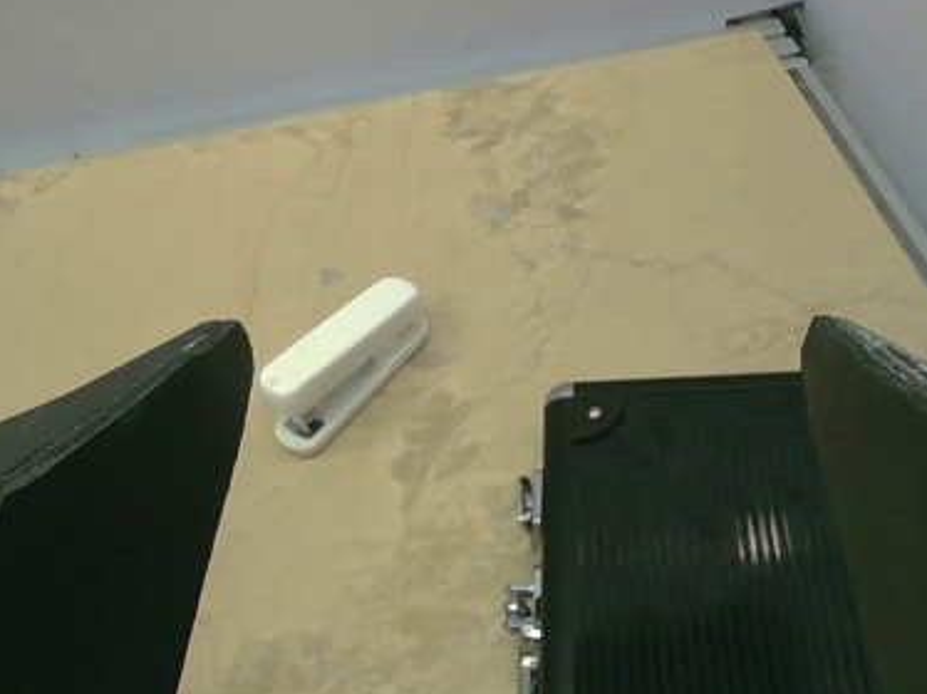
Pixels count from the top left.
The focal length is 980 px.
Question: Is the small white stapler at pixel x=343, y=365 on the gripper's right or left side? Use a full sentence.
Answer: In this image, the small white stapler at pixel x=343, y=365 sits on the gripper's left.

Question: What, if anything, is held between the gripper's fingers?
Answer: Nothing appears to be held

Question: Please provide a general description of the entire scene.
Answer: Two dark gripper fingers extend over a tan, worn surface bordered by pale walls. A white stapler rests near the left finger, while a black ribbed case with metal latches lies at the lower right.

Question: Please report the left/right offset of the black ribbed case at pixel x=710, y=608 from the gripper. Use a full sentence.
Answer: In the left-right direction, the black ribbed case at pixel x=710, y=608 is displaced from the claw by 6.8 cm right.

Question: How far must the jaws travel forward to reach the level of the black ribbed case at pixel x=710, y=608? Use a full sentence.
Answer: The along-axis distance from the fingertips to the black ribbed case at pixel x=710, y=608 works out to 4.0 cm.

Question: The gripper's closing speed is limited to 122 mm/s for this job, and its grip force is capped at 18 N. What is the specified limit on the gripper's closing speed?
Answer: The gripper's closing speed is limited to 122 mm/s.

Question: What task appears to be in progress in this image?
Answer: Possibly approaching tabletop objects to manipulate them

